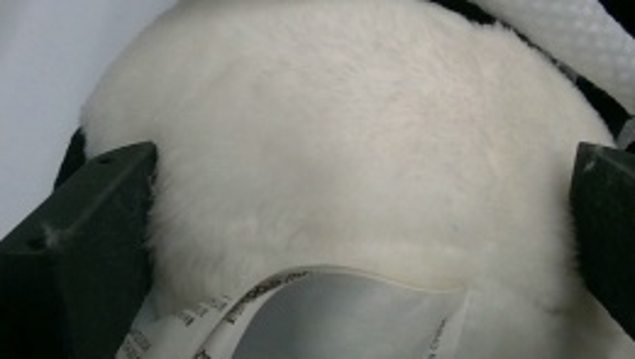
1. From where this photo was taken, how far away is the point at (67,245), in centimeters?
It's about 6.6 cm away.
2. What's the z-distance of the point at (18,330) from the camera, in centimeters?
6.7 cm or so.
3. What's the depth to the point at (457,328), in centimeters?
The depth is 8.3 cm.
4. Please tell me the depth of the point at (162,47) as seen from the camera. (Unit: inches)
The point at (162,47) sits about 3.9 in away.
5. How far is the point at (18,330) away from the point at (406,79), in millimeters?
Roughly 81 mm.
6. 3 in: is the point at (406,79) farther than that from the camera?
Yep
